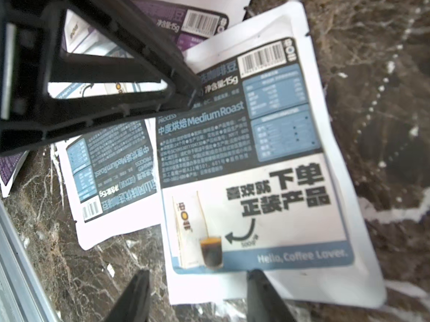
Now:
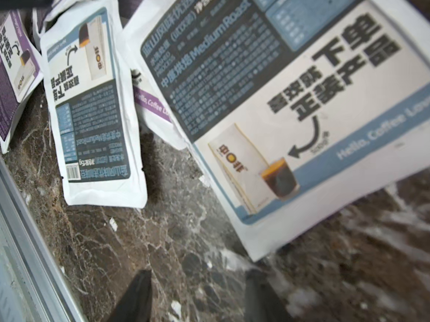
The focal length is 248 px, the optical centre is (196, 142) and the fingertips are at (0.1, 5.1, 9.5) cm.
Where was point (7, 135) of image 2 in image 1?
[10, 179]
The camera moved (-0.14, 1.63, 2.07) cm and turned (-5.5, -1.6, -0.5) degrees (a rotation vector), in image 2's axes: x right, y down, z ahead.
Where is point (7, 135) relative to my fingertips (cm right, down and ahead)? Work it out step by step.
Same point in image 1: (10, 179)
Lens distortion: small, but non-square pixels can throw off triangulation
Estimated depth ~ 23.8 cm
Right of the camera = (x - centre x) * depth / focal length = (7 - 196) * 23.8 / 248 = -18.1 cm
Down from the camera = (y - centre y) * depth / focal length = (135 - 142) * 23.8 / 248 = -0.7 cm
Offset = (right, down, depth) - fingertips = (-18.1, -0.7, 23.8) - (0.1, 5.1, 9.5) = (-18.2, -5.8, 14.3) cm
Would closing now pinch that exact spot? no
